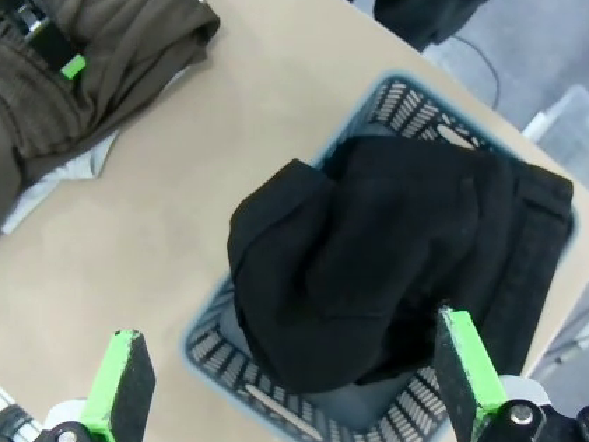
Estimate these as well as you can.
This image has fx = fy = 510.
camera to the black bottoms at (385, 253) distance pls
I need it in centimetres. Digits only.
34.4
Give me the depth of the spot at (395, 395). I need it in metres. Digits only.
0.509
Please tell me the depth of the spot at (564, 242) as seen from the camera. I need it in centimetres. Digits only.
40.0
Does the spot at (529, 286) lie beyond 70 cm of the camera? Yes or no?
No.
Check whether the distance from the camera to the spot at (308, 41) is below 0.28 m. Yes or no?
No.
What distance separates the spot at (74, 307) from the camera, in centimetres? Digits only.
51.3
